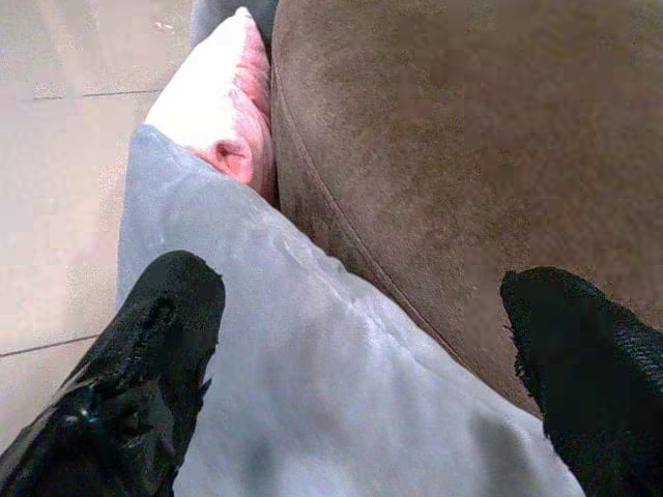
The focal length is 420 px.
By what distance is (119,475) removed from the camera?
6.2cm

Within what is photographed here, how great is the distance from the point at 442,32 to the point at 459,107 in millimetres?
80

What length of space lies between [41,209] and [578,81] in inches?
30.07

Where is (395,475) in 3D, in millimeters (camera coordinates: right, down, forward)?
(21, 77, 139)

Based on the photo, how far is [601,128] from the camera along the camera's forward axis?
23.0 centimetres

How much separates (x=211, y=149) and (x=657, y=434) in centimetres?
27.7

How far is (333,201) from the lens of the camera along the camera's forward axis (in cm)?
24.2

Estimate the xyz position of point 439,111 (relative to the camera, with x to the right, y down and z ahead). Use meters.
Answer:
(0.061, -0.076, 0.236)

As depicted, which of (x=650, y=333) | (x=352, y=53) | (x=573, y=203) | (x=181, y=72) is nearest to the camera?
(x=650, y=333)

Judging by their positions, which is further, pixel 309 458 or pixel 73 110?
pixel 73 110

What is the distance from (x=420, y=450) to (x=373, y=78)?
8.29 inches

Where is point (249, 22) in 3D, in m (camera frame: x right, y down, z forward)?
(-0.089, -0.241, 0.450)

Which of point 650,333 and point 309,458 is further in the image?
point 309,458

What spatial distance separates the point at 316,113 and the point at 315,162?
0.108 feet

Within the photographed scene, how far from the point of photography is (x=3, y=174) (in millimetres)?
721

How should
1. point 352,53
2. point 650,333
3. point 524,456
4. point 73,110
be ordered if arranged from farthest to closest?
point 73,110 > point 352,53 > point 524,456 > point 650,333

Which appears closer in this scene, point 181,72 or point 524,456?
point 524,456

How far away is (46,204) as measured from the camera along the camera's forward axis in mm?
693

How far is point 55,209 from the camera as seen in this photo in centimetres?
68.8

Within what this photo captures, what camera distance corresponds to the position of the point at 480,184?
8.12 inches

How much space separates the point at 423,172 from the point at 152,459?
18.2 centimetres

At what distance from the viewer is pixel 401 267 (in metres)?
0.201

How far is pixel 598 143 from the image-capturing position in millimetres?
223
